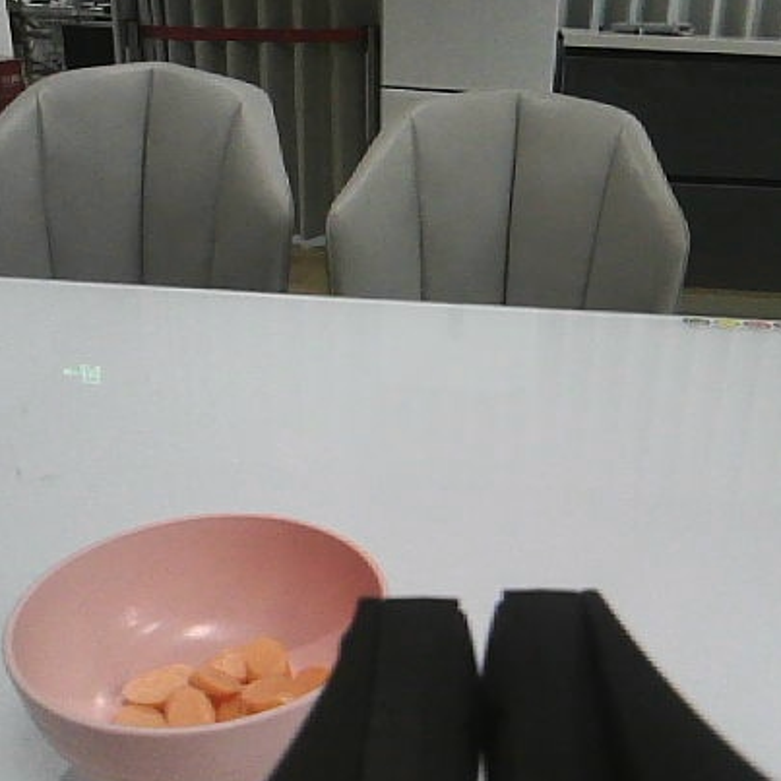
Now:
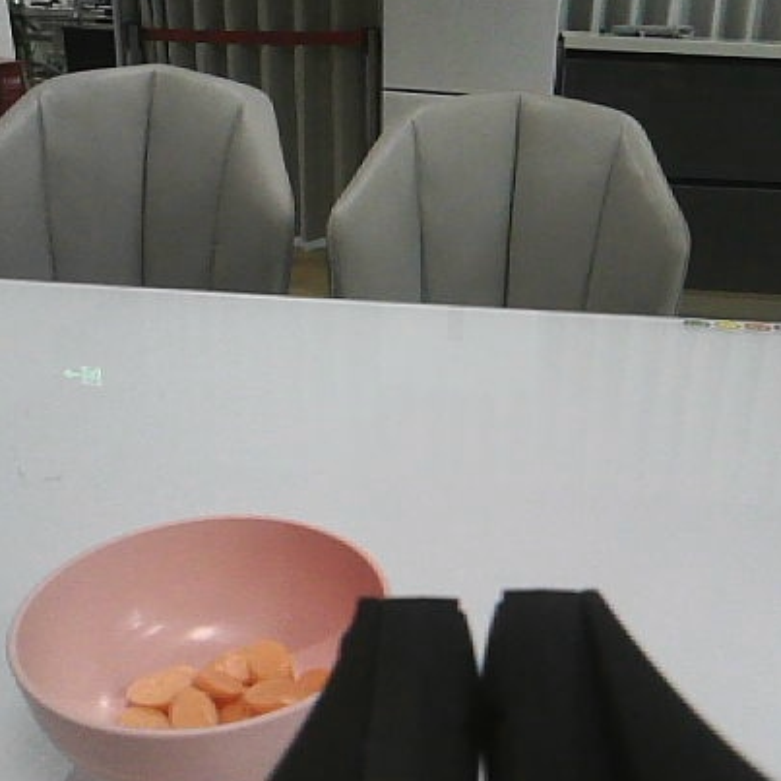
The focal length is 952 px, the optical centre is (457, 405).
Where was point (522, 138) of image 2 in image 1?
[521, 136]
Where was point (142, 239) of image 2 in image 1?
[140, 237]
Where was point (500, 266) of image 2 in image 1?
[499, 264]
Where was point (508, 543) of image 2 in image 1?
[507, 541]
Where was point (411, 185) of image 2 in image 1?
[410, 182]
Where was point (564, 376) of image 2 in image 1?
[563, 374]
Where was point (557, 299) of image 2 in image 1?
[556, 297]
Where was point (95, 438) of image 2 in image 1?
[93, 436]
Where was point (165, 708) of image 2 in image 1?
[162, 706]
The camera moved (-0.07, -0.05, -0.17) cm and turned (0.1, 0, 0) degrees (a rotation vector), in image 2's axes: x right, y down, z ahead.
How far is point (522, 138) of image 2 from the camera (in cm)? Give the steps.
In image 1: (521, 136)
Lens distortion: small
Corrected for the turn = (521, 136) rotated by (-0.1, 0, 0) degrees = (521, 138)
Parallax in x = 521 - 522 = -1 px, too small to triangulate
Depth by eye: about 134.9 cm
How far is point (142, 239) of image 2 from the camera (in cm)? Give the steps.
In image 1: (140, 237)
Lens distortion: small
Corrected for the turn = (140, 237) rotated by (-0.1, 0, 0) degrees = (140, 239)
Parallax in x = 140 - 142 = -2 px, too small to triangulate
Depth by eye: about 141.6 cm
